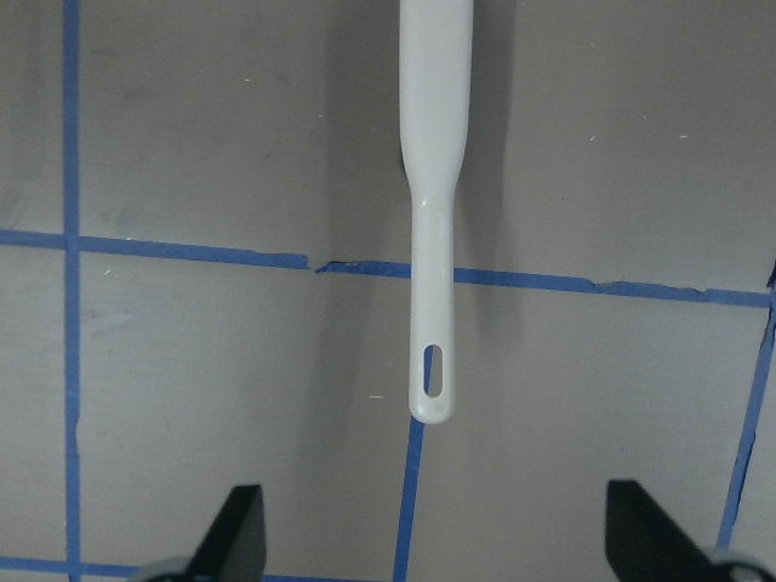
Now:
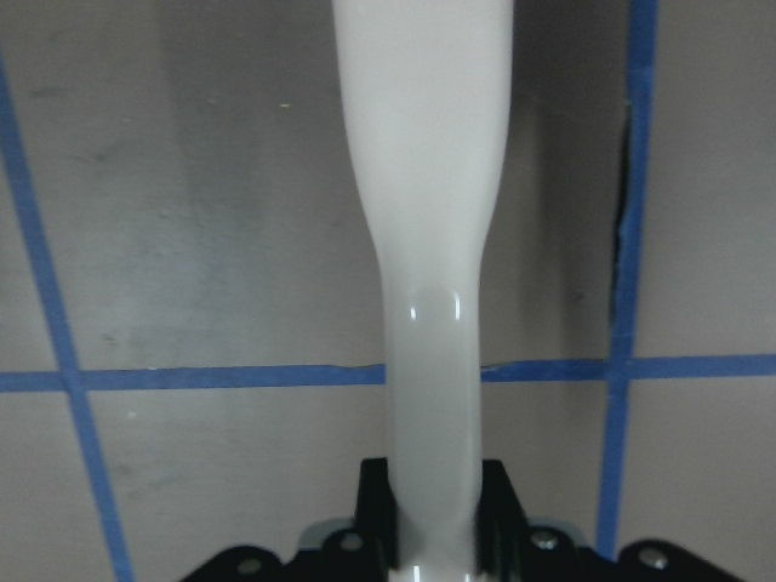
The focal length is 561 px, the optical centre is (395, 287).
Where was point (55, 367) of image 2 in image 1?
[61, 231]
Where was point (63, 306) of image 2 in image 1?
[78, 188]
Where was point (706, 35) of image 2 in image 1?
[486, 78]
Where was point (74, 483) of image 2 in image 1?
[53, 321]
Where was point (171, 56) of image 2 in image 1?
[183, 42]
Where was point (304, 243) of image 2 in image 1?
[245, 166]
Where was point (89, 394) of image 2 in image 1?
[80, 253]
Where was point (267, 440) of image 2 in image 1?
[199, 301]
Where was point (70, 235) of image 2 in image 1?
[95, 141]
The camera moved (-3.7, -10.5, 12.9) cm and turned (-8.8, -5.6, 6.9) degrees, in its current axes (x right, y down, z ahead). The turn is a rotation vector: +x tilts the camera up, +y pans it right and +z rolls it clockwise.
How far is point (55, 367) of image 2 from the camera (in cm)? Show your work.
In image 1: (61, 231)
Lens distortion: small
With the camera's turn undone = (61, 231) rotated by (8.8, 5.6, -6.9) degrees = (116, 184)
Disparity in y = 184 - 367 = -183 px
Pixels from centre = 184 - 287 = -103 px
Depth = (focal length * move down - pixels from centre * move ahead) / disparity = (561 * (-10.5) - (-103) * 12.9) / (-183) = (-5890.5 - (-1328.7)) / (-183) = -4561.8 / (-183) = 24.9 cm
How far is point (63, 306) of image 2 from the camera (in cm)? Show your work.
In image 1: (78, 188)
Lens distortion: small
With the camera's turn undone = (78, 188) rotated by (8.8, 5.6, -6.9) degrees = (123, 139)
Disparity in y = 139 - 306 = -167 px
Pixels from centre = 139 - 287 = -148 px
Depth = (focal length * move down - pixels from centre * move ahead) / disparity = (561 * (-10.5) - (-148) * 12.9) / (-167) = (-5890.5 - (-1909.2)) / (-167) = -3981.3 / (-167) = 23.8 cm
